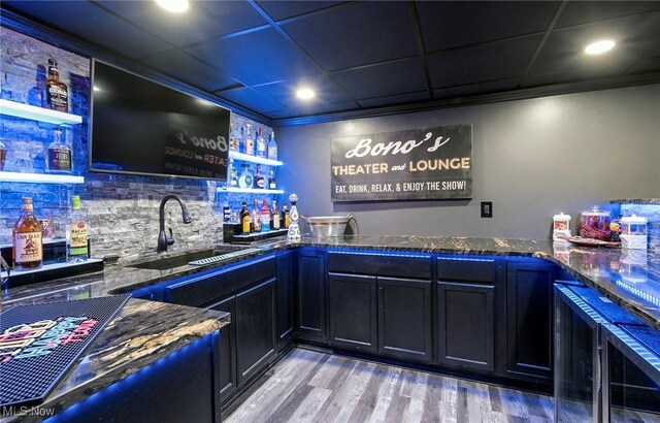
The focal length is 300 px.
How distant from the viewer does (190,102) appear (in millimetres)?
2289

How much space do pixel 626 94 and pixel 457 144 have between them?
125 cm

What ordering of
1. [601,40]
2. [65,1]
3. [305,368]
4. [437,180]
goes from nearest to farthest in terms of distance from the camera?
[65,1] < [601,40] < [305,368] < [437,180]

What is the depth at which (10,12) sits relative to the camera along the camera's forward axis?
149cm

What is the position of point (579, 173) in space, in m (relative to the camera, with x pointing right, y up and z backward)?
(2.06, 0.31, -2.51)

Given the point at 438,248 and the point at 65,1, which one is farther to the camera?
the point at 438,248

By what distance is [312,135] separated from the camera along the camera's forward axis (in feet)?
11.2

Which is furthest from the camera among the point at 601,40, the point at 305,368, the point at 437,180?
the point at 437,180

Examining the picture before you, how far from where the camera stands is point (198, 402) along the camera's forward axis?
888 millimetres

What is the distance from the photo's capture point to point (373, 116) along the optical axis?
315 cm

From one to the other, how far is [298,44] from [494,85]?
5.57 ft

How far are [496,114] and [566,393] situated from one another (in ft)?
7.20

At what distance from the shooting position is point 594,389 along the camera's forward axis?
1161 millimetres

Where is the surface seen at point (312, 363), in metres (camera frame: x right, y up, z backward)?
(-0.14, -1.25, -2.48)

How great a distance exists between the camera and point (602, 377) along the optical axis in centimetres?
111

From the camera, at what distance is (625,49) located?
1923 millimetres

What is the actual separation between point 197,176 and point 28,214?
3.55ft

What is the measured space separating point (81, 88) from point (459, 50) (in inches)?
91.9

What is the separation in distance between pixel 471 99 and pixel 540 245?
4.56 feet

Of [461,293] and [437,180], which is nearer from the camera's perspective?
[461,293]

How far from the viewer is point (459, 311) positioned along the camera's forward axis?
223 centimetres

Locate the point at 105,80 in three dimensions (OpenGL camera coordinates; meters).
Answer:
(-1.29, 0.75, -1.74)
